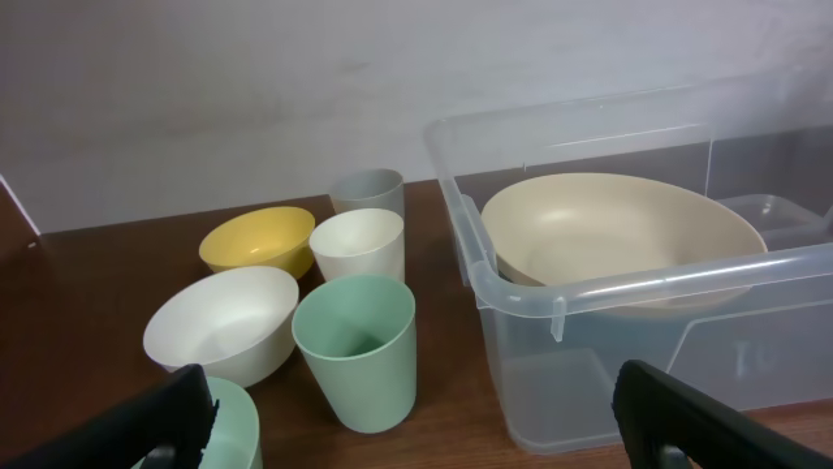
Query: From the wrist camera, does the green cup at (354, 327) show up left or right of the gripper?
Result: Left.
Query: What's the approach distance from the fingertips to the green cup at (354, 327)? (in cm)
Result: 16.7 cm.
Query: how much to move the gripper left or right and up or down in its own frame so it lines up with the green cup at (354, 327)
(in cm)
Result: Left: 4.4 cm; down: 11.6 cm.
